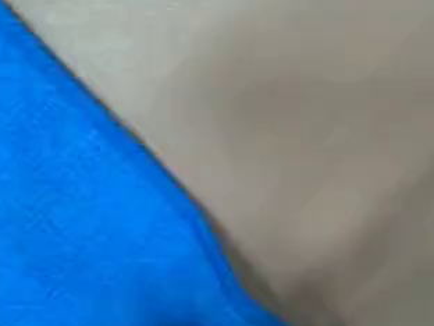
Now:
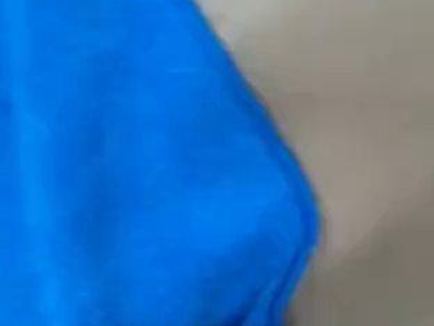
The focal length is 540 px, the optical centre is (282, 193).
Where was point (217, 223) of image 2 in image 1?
[44, 238]
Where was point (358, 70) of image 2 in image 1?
[158, 61]
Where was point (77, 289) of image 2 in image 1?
out of view
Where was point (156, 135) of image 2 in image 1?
out of view
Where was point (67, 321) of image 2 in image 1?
out of view
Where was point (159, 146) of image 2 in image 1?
out of view
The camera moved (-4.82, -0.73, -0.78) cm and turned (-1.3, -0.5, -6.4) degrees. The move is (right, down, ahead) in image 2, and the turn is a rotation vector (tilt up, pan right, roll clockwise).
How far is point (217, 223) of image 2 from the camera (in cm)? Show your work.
In image 1: (44, 238)
Lens distortion: small
Without the rotation = (44, 238) rotated by (1.3, 0.5, 6.4) degrees = (47, 199)
Disparity in x = 47 - 217 = -170 px
Pixels from centre = 47 - 282 = -235 px
Depth = (focal length * move right - pixels from centre * move ahead) / disparity = (540 * (-4.82) - (-235) * (-0.78)) / (-170) = (-2602.8 - 183.3) / (-170) = -2786.1 / (-170) = 16.4 cm
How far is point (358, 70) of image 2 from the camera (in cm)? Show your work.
In image 1: (158, 61)
Lens distortion: small
Without the rotation = (158, 61) rotated by (1.3, 0.5, 6.4) degrees = (178, 35)
Disparity in x = 178 - 358 = -180 px
Pixels from centre = 178 - 282 = -104 px
Depth = (focal length * move right - pixels from centre * move ahead) / disparity = (540 * (-4.82) - (-104) * (-0.78)) / (-180) = (-2602.8 - 81.12) / (-180) = -2683.92 / (-180) = 14.9 cm
